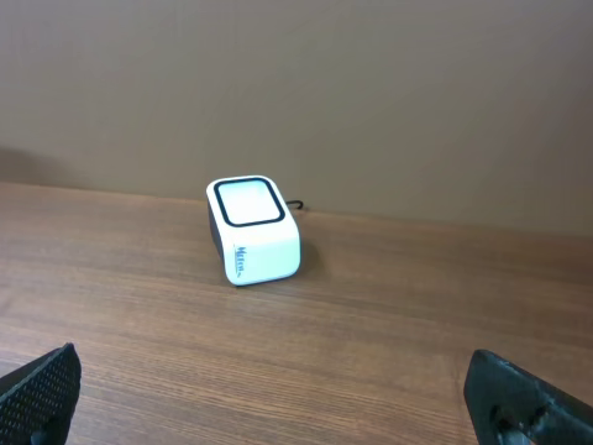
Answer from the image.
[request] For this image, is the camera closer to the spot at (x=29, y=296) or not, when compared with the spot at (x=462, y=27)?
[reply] Yes
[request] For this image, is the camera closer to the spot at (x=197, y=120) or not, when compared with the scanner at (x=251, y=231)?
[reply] No
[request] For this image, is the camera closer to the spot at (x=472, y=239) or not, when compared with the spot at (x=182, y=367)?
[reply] No
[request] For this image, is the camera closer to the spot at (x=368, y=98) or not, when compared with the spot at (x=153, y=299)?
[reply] No
